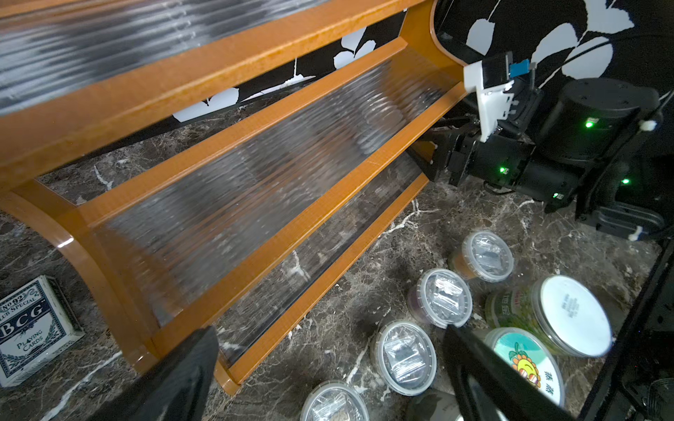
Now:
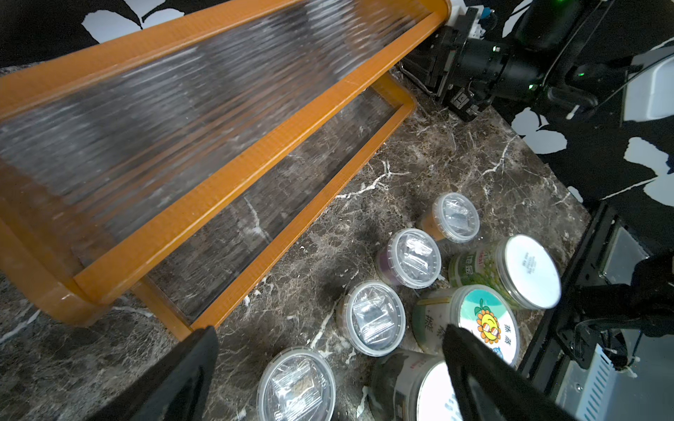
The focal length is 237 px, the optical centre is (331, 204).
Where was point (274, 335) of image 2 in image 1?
[313, 368]
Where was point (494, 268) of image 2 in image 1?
[530, 310]
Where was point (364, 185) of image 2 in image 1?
[394, 224]
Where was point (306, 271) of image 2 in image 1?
[341, 308]
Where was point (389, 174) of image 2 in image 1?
[418, 212]
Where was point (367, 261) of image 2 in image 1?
[399, 299]
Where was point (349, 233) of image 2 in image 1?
[381, 271]
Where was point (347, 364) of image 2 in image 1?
[382, 402]
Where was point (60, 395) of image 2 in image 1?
hidden
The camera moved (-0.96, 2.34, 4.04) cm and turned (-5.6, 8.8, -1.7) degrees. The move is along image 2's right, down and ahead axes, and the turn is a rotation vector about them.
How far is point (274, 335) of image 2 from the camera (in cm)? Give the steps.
Same point in image 1: (313, 368)
Lens distortion: small, but non-square pixels can throw off triangulation
Depth by eye ≈ 27.3 cm
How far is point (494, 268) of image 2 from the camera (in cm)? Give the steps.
Same point in image 1: (530, 310)
Lens distortion: small
With the camera's turn undone = (530, 310) rotated by (5.6, -8.8, 1.7) degrees = (467, 279)
Shift in x = 467 − 494 = -27 px
Pixels from centre = 467 − 331 = 136 px
Depth = (focal length × move right − pixels from centre × move ahead) / shift = (237 × (-0.96) − 136 × 4.04) / (-27) = (-227.52 − 549.44) / (-27) = -776.96 / (-27) = 28.8 cm
